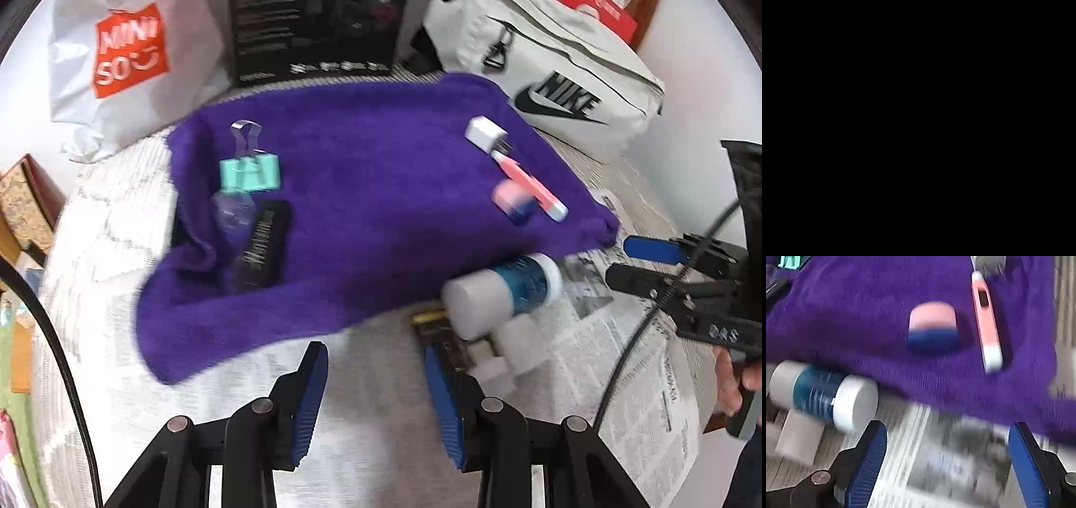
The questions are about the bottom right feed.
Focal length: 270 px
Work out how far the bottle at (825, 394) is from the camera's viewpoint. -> Approx. 15.8 centimetres
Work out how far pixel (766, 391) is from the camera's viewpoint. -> Approx. 21.0 centimetres
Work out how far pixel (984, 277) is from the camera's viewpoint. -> Approx. 21.2 centimetres
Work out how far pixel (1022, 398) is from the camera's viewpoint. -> Approx. 13.1 centimetres
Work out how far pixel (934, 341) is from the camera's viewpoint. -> Approx. 17.8 centimetres
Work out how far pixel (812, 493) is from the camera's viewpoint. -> Approx. 7.2 centimetres
